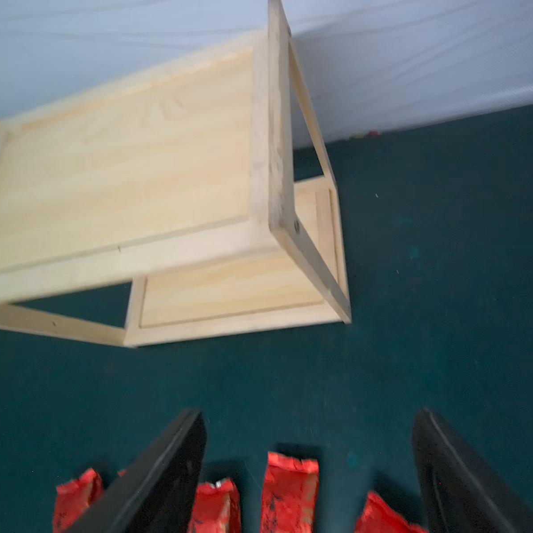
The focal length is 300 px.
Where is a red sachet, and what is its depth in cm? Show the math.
Position in the image: (290, 485)
Endpoints: (262, 492), (315, 498)
Size in the image = sqrt((315 - 262)^2 + (498 - 492)^2) = 53 px
Real size ≈ 5.3 cm
Distance = focal length * real size / size in the image = 300 * 5.3 / 53 = 30.0 cm
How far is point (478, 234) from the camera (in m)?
0.35
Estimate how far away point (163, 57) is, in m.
0.36
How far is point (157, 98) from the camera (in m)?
0.25
